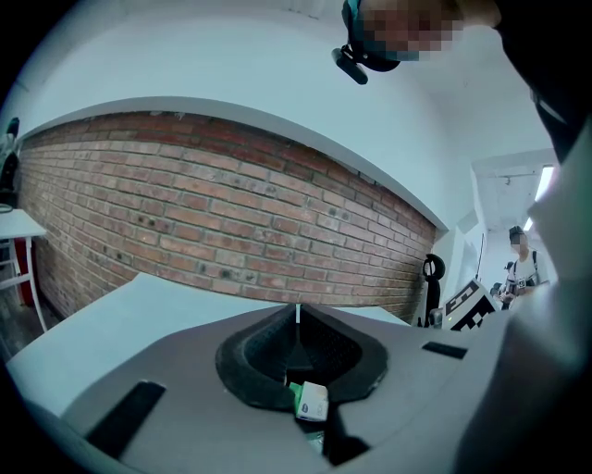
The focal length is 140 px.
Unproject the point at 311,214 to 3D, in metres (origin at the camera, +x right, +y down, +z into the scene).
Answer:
(0.058, -0.092, 0.573)

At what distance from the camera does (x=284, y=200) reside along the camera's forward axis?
0.535 meters

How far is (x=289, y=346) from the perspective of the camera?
0.086 meters

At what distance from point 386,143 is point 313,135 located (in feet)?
1.238

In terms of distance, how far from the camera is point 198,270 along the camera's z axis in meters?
0.449

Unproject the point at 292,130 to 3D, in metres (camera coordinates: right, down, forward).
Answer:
(-0.016, -0.378, 0.426)

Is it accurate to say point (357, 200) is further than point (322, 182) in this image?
Yes

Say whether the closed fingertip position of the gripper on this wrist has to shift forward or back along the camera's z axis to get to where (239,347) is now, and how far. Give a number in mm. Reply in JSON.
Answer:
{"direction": "back", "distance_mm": 61}

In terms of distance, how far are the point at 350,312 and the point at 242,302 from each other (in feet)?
1.607

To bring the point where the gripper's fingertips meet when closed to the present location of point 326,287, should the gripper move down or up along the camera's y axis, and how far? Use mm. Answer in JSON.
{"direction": "down", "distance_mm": 183}

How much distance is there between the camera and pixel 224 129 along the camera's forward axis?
437 mm

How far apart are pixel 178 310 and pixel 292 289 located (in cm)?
41.7

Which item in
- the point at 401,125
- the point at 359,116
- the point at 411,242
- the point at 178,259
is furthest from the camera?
the point at 411,242

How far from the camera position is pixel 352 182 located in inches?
24.76

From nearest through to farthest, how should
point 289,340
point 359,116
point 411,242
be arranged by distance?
1. point 289,340
2. point 359,116
3. point 411,242

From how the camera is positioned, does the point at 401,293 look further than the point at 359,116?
Yes

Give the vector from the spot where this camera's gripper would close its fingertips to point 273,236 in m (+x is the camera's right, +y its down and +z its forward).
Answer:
(-0.100, -0.053, 0.422)

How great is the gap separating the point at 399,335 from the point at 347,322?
0.102 ft

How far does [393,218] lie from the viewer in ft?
2.418

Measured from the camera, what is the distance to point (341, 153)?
49.2 cm

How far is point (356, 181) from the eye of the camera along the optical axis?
636 millimetres

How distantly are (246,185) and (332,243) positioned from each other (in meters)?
0.432

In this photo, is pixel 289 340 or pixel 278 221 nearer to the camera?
pixel 289 340

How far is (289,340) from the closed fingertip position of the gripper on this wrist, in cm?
3.4

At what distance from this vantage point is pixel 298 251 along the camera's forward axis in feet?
1.856

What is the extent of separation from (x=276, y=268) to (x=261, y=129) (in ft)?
1.889

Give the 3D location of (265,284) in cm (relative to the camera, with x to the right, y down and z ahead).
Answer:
(-12.5, 19.3, 53.1)
